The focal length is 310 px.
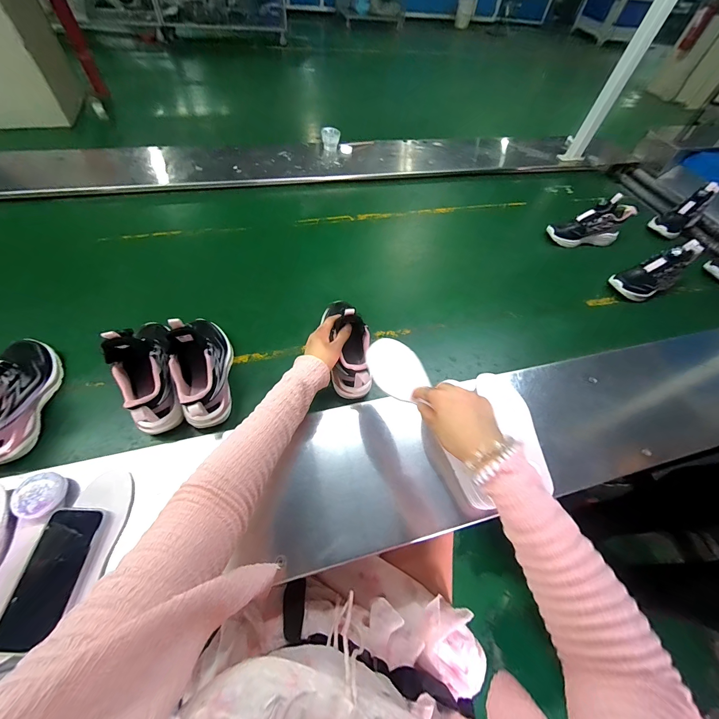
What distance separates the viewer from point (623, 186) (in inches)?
46.44

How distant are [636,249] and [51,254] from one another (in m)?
1.681

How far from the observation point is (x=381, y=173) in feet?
3.549

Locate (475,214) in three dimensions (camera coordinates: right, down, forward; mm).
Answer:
(369, -463, 990)

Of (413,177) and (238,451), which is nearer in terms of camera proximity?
(238,451)

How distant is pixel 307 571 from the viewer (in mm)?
433

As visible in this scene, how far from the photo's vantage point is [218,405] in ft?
1.757

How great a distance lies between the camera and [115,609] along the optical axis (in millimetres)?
225

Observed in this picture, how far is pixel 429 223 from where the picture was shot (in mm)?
948

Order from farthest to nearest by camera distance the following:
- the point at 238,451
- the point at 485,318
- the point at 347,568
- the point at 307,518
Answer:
the point at 485,318 > the point at 347,568 > the point at 307,518 > the point at 238,451

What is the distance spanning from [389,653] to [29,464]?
621mm

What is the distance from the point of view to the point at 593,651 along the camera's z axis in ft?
0.873

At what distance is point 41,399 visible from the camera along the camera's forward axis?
1.737 ft

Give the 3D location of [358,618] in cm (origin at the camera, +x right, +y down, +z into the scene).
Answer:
(-0.2, 38.2, 45.7)

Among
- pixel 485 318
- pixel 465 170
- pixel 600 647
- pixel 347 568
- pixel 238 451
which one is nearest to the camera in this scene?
pixel 600 647

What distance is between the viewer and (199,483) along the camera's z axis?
352 millimetres

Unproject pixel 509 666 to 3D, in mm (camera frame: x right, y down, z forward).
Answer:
(439, 900, 909)

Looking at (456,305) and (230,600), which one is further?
(456,305)

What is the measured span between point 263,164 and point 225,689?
1154 mm

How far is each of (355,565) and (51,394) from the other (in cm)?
61.8

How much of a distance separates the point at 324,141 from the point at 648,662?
52.13 inches

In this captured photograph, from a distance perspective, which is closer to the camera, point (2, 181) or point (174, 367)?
point (174, 367)

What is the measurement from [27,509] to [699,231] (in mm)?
1797
